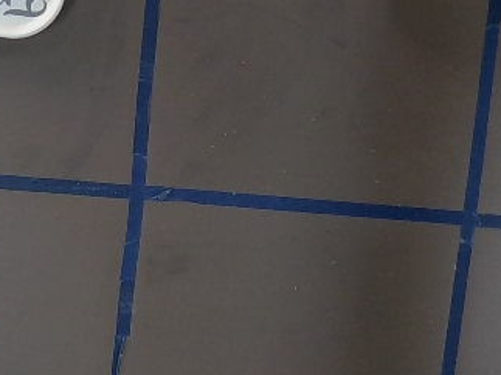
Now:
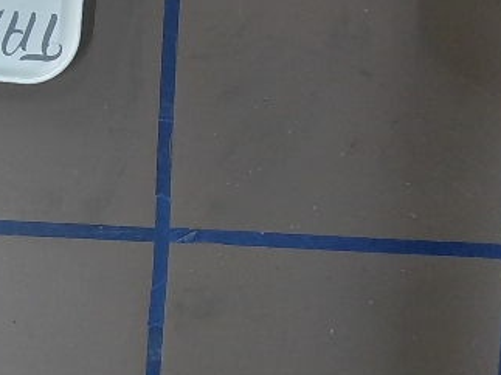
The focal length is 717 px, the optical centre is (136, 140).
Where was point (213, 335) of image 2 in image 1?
[182, 290]
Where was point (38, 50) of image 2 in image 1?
[22, 5]
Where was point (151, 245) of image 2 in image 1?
[126, 202]
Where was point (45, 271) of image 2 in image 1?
[22, 225]
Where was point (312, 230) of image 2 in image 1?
[281, 192]
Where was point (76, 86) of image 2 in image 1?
[59, 43]
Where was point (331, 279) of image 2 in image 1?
[297, 240]
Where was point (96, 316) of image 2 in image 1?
[71, 270]
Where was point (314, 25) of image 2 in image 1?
out of view
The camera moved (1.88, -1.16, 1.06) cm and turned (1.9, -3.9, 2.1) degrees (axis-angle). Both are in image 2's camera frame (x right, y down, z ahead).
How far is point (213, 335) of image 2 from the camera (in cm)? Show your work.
Match in image 1: (182, 290)
Lens distortion: small
Corrected for the turn = (182, 290) rotated by (-1.9, 3.9, -2.1) degrees = (238, 313)
Parallax in x = 238 - 213 = 25 px
Pixels from centre = 238 - 136 = 102 px
Depth = (focal length · move right - pixels from centre · move ahead) / parallax = (717 · 1.88 - 102 · 1.06) / 25 = (1347.96 - 108.12) / 25 = 1239.84 / 25 = 49.6 cm
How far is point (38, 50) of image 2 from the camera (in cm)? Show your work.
Match in image 1: (22, 5)
Lens distortion: small
Corrected for the turn = (22, 5) rotated by (-1.9, 3.9, -2.1) degrees = (68, 34)
Parallax in x = 68 - 38 = 30 px
Pixels from centre = 68 - 136 = -68 px
Depth = (focal length · move right - pixels from centre · move ahead) / parallax = (717 · 1.88 - (-68) · 1.06) / 30 = (1347.96 - (-72.08)) / 30 = 1420.04 / 30 = 47.3 cm
